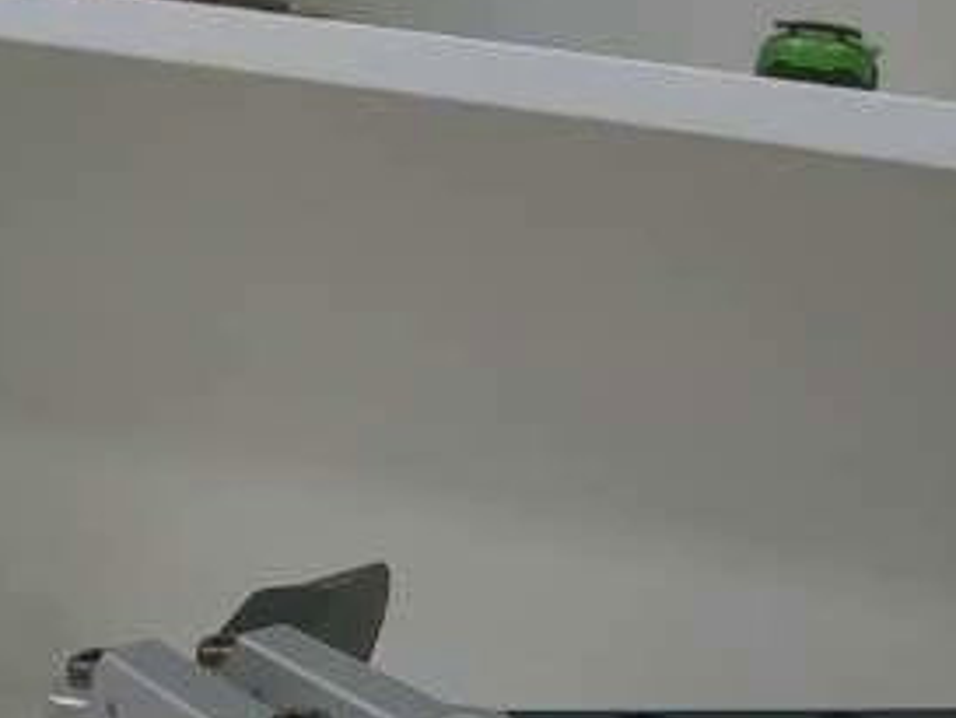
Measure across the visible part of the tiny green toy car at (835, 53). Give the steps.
True span ≈ 3.7 cm
Endpoints: (763, 45), (878, 59)
Apparent span = √((878 - 763)² + (59 - 45)²) = 116 px
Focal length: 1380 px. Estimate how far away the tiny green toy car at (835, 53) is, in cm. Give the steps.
Distance from the camera = focal length × true span / apparent span = 1380 × 3.7 / 116 = 44.0 cm
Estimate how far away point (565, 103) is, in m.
0.391
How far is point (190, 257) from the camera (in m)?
0.666
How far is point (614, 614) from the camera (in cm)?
64.8
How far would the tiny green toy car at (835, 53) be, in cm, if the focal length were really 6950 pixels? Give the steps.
Distance from the camera = focal length × true span / apparent span = 6950 × 3.7 / 116 = 221.7 cm
